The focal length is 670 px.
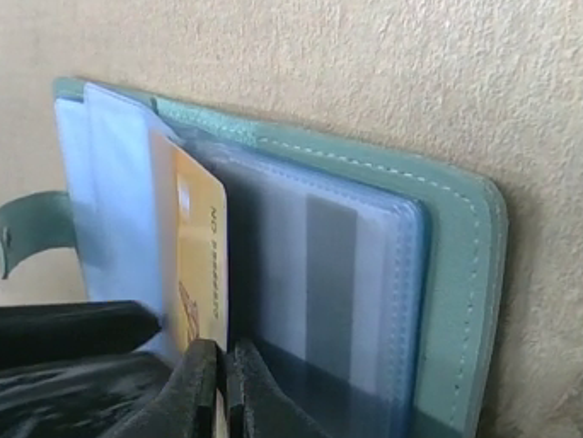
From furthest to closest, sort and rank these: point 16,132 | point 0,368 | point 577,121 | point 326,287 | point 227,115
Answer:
point 16,132, point 0,368, point 227,115, point 326,287, point 577,121

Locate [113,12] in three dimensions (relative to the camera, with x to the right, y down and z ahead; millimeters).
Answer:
(-48, -55, 179)

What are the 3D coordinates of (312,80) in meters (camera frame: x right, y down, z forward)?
(0.004, -0.025, 0.128)

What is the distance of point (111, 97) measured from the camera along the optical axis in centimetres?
17.3

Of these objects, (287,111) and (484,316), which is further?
(287,111)

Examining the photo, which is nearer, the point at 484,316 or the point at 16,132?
the point at 484,316

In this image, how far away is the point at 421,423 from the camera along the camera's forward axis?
0.387 ft

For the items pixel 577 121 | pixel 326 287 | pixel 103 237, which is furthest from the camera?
pixel 103 237

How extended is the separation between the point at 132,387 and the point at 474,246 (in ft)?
0.318

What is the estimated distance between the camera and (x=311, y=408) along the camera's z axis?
0.454ft

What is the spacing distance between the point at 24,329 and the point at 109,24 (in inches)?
3.34

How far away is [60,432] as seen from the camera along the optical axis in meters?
0.153

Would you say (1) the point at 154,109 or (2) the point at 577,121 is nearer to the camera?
(2) the point at 577,121

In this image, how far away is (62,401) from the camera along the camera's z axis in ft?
0.504

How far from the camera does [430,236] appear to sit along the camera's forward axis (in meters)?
0.109

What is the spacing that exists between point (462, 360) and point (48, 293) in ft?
0.721

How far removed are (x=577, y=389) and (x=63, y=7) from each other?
17.3cm

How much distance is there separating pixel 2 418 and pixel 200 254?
6.0 centimetres

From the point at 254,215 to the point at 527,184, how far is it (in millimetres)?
56

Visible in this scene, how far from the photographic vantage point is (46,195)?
0.219 meters

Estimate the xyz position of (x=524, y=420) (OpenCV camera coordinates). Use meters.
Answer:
(0.038, 0.033, 0.109)

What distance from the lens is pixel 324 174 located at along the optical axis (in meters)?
0.124

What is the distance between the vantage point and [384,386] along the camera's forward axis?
0.120m
